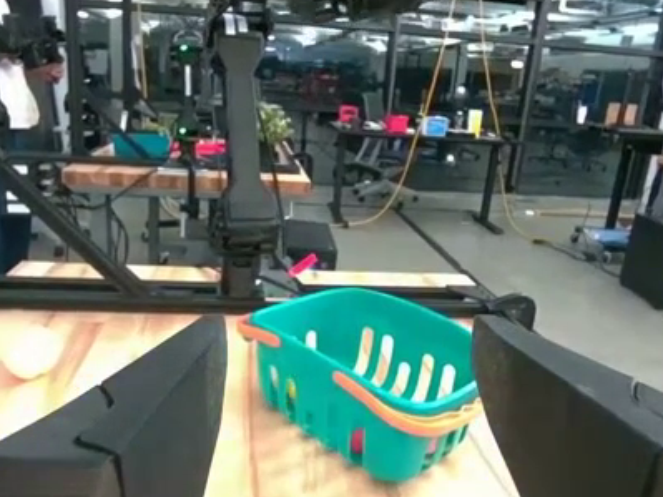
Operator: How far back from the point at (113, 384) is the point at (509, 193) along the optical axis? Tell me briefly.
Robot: 16.9 feet more distance.
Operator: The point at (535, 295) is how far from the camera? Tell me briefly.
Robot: Close to 11.1 feet.
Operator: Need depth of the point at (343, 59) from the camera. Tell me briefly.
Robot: Depth: 15.1 feet.
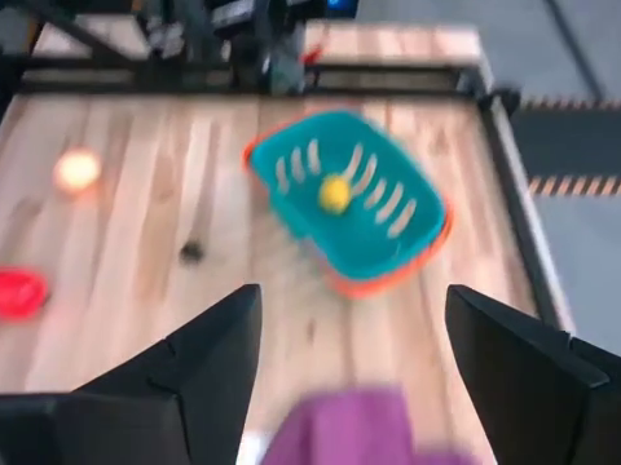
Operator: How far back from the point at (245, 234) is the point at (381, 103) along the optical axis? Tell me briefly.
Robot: 0.4 feet more distance.
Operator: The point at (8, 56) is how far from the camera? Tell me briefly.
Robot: Close to 2.0 feet.
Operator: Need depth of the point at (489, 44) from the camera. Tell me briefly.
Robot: Depth: 7.0 feet.
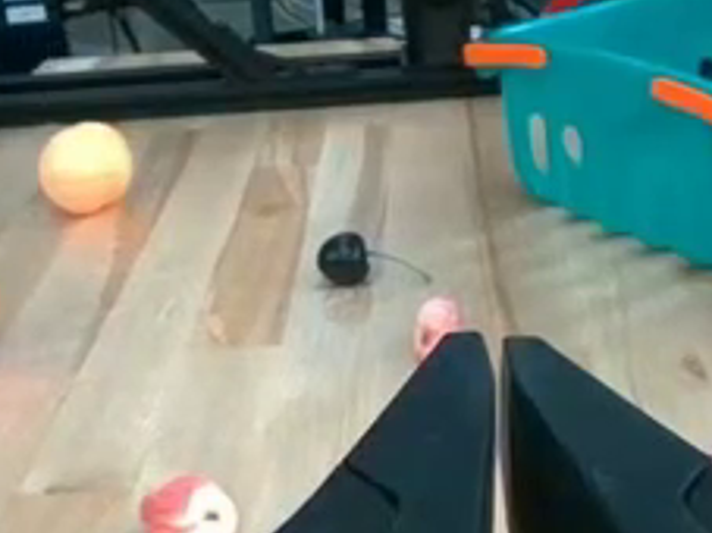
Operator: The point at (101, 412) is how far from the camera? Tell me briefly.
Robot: Close to 1.4 feet.
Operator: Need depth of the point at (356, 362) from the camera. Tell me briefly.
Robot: Depth: 1.4 feet.
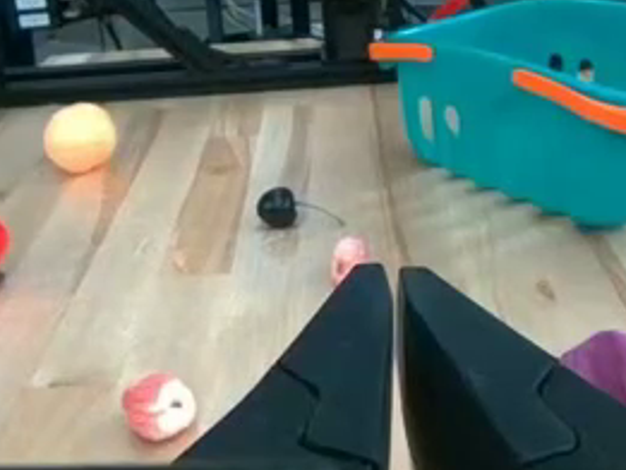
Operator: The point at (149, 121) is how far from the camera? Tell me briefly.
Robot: Close to 2.3 feet.
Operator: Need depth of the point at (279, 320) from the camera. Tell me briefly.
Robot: Depth: 1.3 feet.
